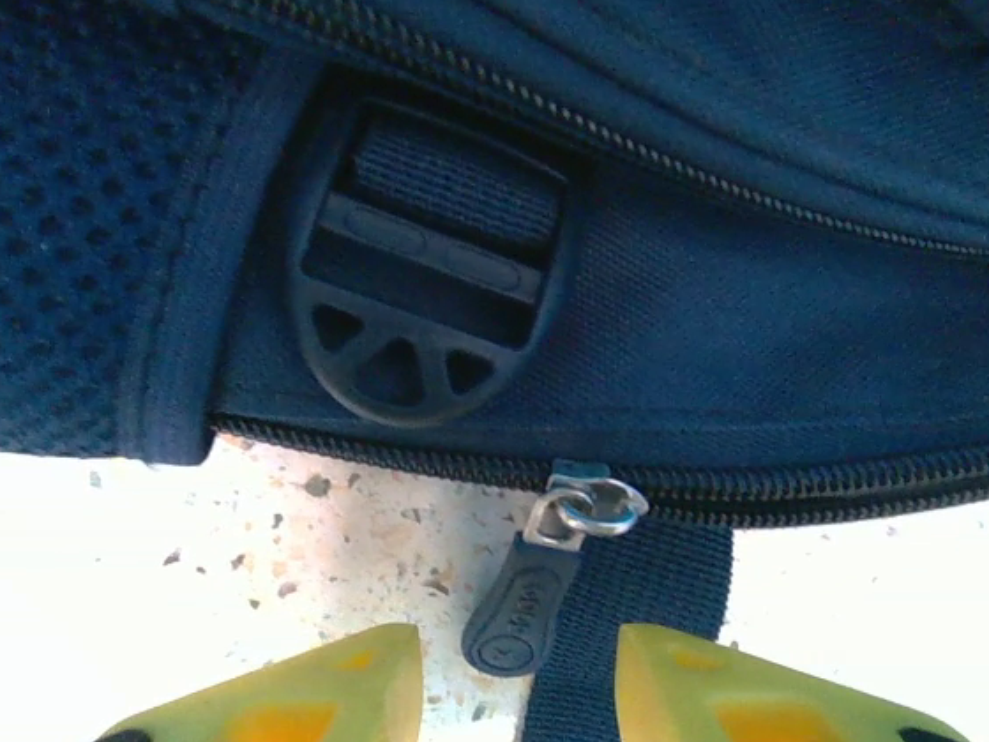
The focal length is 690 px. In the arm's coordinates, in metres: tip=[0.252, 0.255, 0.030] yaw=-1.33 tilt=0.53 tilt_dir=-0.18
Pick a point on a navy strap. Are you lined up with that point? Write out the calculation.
Navy strap: pixel (580, 712)
Going straight down, the gripper lands at: (503, 636)
Error right in the picture ≈ 0.014 m
Error up in the picture ≈ -0.015 m
Picture right, in the arm's axes = (cos(yaw), sin(yaw)) = (cos(-1.33), sin(-1.33)) = (0.238, -0.971)
Picture up, in the arm's axes = (-sin(yaw), cos(yaw)) = (0.971, 0.238)
Move = error right * picture right + error up * picture up = 0.014 * (0.238, -0.971) + (-0.015) * (0.971, 0.238) = (-0.011, -0.017) m
New position = tip + move = (0.252, 0.255) + (-0.011, -0.017) = (0.241, 0.238) m
Distance to move = sqrt((-0.011)^2 + (-0.017)^2) = 0.02025 m
Lined up (within 0.02 m)? 0.02025 >= 0.02, so no
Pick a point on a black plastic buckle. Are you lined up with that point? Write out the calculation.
Black plastic buckle: pixel (419, 308)
Going straight down, the gripper lands at: (503, 636)
Error right in the picture ≈ -0.015 m
Error up in the picture ≈ 0.046 m
Picture right, in the arm's axes = (cos(yaw), sin(yaw)) = (cos(-1.33), sin(-1.33)) = (0.238, -0.971)
Picture up, in the arm's axes = (-sin(yaw), cos(yaw)) = (0.971, 0.238)
Move = error right * picture right + error up * picture up = -0.015 * (0.238, -0.971) + 0.046 * (0.971, 0.238) = (0.041, 0.026) m
New position = tip + move = (0.252, 0.255) + (0.041, 0.026) = (0.293, 0.281) m
Distance to move = sqrt(0.041^2 + 0.026^2) = 0.049 m
Lined up (within 0.02 m)? 0.049 >= 0.02, so no
